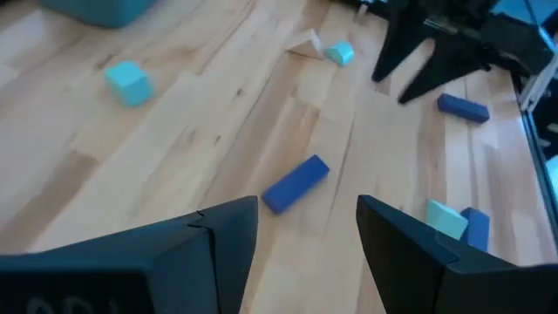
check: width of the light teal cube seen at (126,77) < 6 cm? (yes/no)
yes
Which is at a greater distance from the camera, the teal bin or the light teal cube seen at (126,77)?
teal bin
